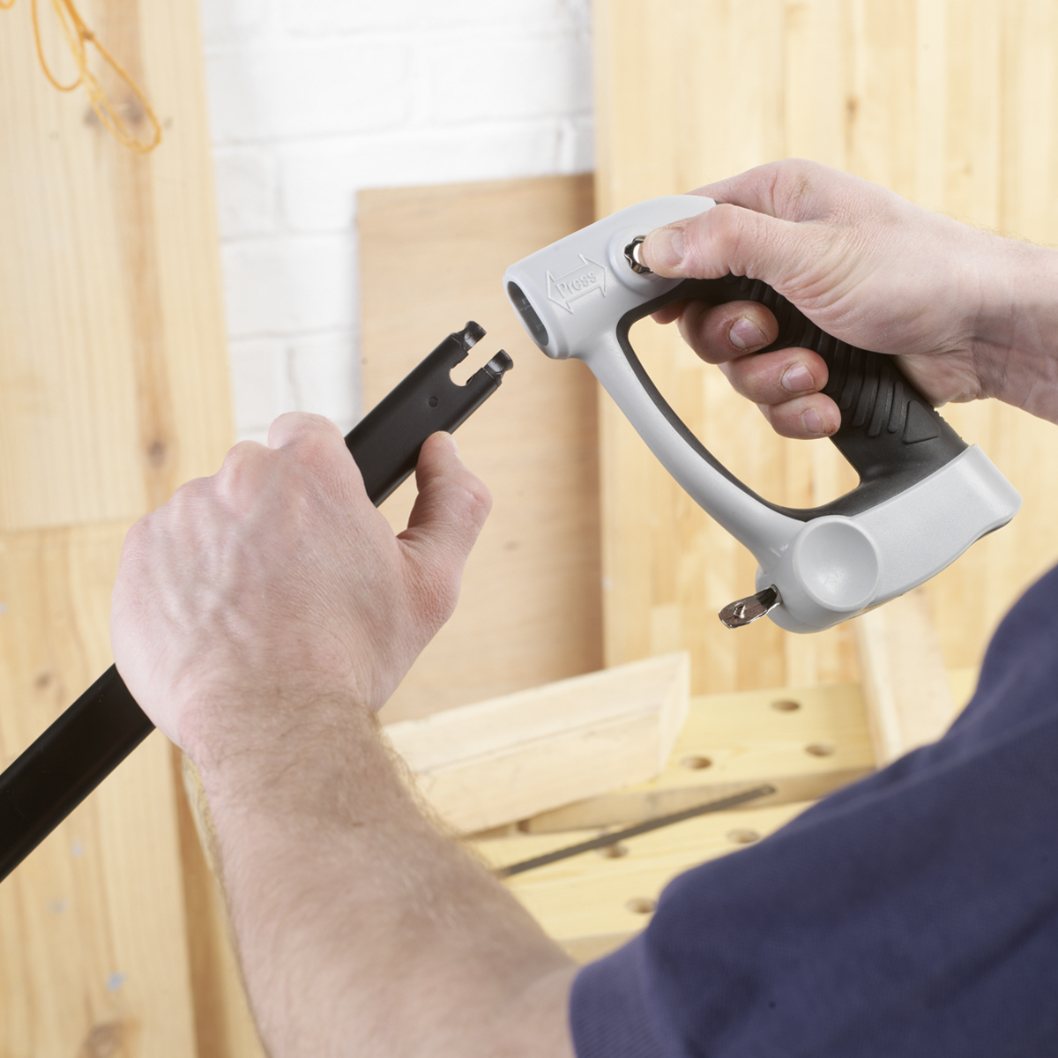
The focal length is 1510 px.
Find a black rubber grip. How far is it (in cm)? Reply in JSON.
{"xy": [856, 390], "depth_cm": 54.0}
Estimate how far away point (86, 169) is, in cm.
61.7
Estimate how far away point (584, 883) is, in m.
0.600
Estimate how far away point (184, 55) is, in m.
0.621
